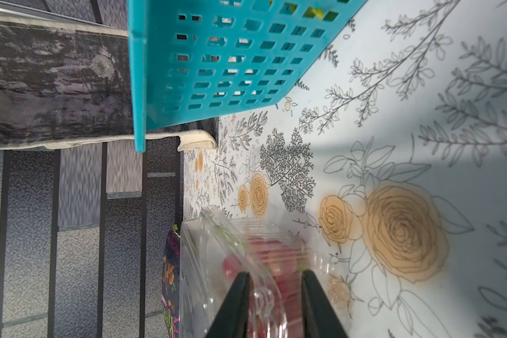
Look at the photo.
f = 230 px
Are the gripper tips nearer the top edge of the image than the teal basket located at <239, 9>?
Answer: no
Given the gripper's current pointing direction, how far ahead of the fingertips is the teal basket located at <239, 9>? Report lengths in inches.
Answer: 1.8
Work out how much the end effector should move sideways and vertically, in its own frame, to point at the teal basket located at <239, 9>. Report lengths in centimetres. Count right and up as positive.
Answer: [-1.4, 9.4]
